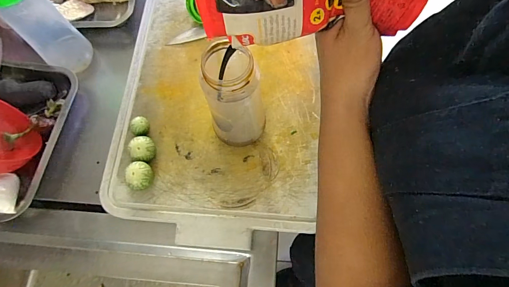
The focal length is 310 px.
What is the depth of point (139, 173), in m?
0.42
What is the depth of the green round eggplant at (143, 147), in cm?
45.9
